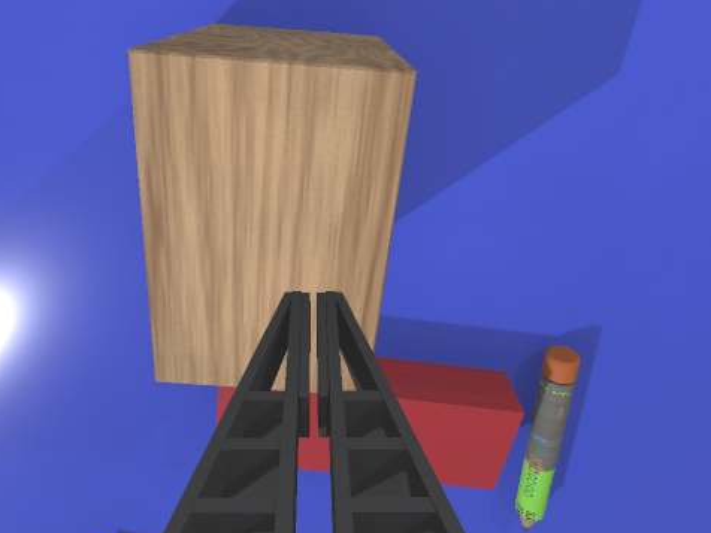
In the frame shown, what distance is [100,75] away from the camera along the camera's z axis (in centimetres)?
14.8

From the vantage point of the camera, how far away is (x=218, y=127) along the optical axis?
0.09 metres

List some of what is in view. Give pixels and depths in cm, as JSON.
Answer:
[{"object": "block", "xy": [263, 185], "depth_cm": 9.3}, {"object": "marker", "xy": [545, 432], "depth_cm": 21.4}]

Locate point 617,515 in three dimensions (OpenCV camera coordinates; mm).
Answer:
(121, 116, 258)

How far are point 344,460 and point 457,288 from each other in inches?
5.75

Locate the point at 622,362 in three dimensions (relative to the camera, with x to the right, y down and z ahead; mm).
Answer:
(104, 37, 213)

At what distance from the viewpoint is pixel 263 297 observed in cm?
10.5

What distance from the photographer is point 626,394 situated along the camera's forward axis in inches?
8.72

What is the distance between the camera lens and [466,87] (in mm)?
157

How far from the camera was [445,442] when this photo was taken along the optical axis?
0.20m

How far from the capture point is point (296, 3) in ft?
0.47

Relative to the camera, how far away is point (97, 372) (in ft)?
0.67
